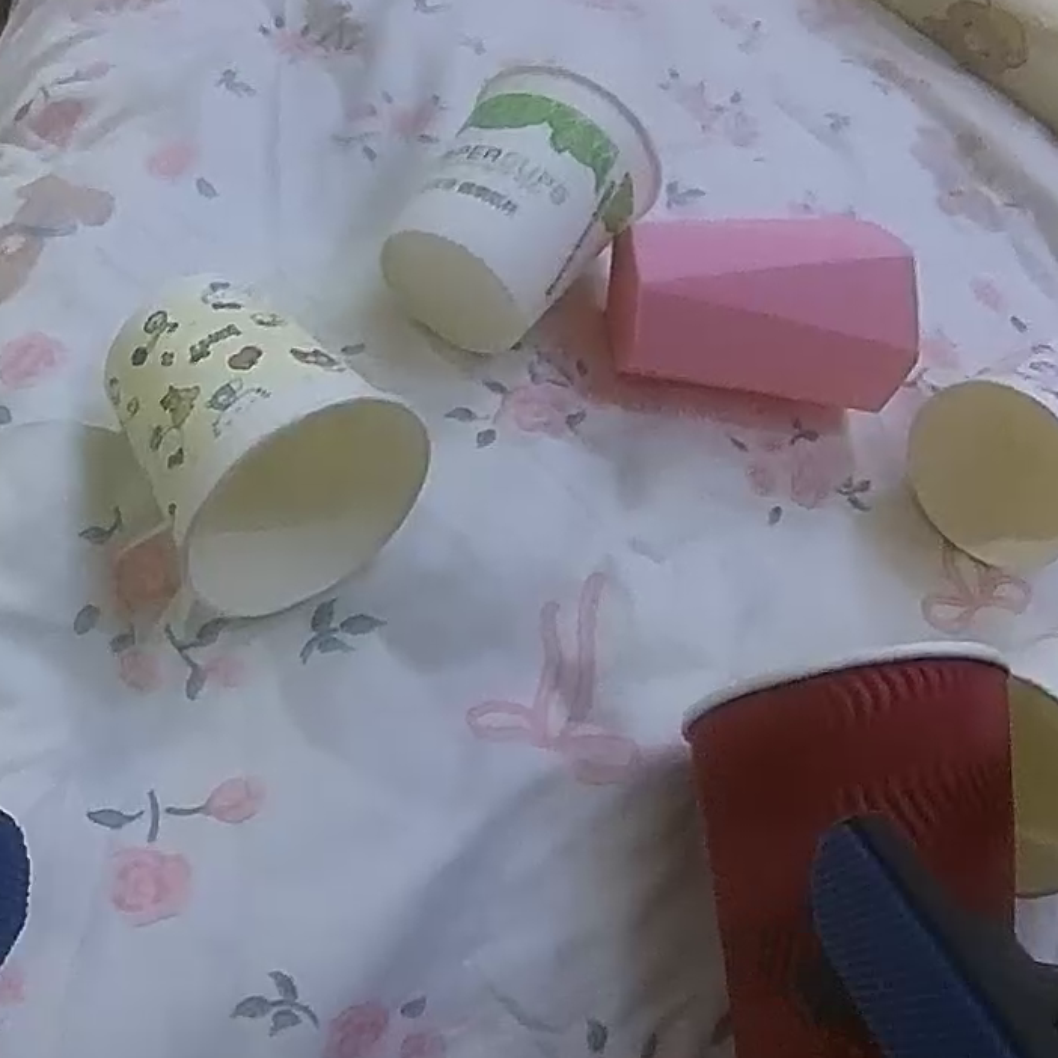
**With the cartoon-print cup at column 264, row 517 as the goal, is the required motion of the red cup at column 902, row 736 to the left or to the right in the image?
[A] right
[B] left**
[B]

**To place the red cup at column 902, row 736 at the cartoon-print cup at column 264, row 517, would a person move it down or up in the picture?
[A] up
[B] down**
[A]

